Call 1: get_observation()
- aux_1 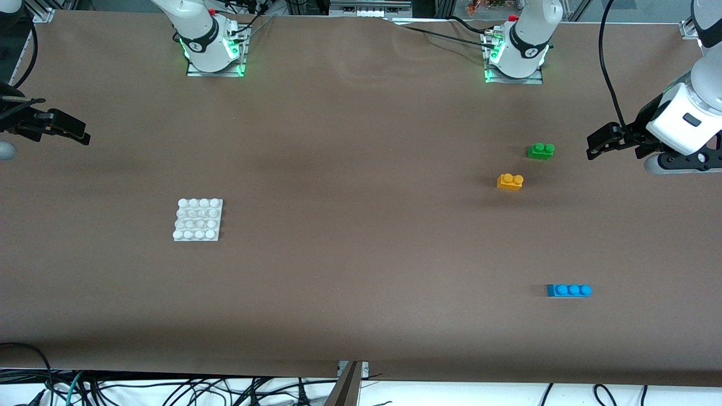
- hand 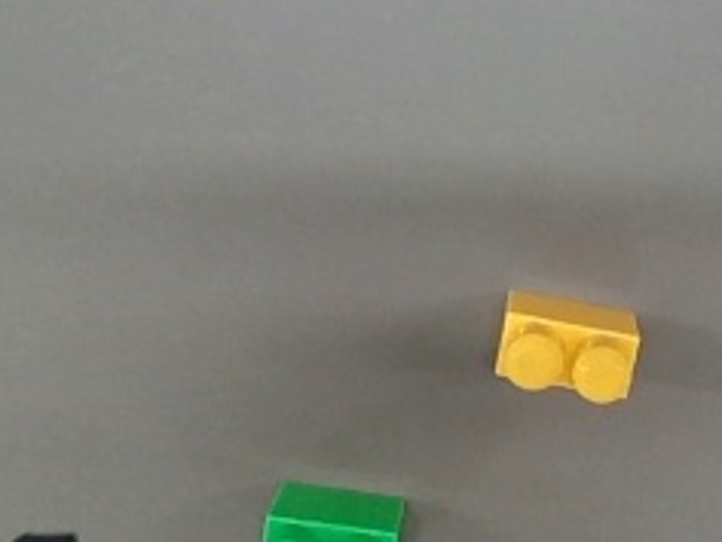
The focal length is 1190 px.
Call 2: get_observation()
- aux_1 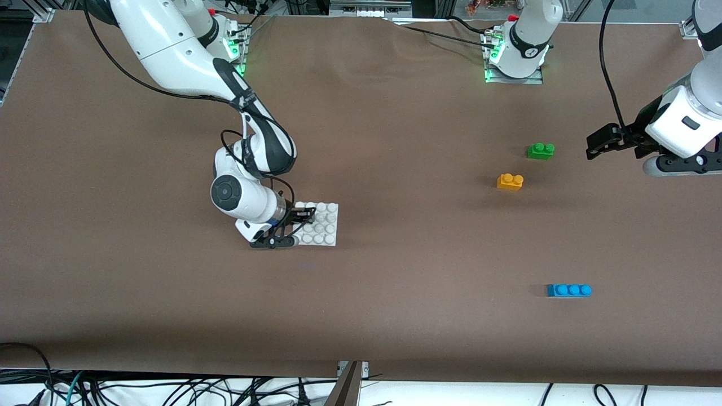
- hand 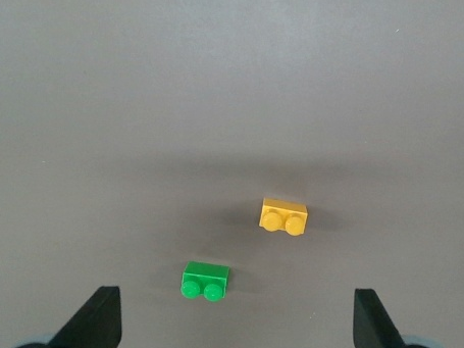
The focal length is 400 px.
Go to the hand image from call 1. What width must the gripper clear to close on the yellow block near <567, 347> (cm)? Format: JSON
{"result_cm": 4.3}
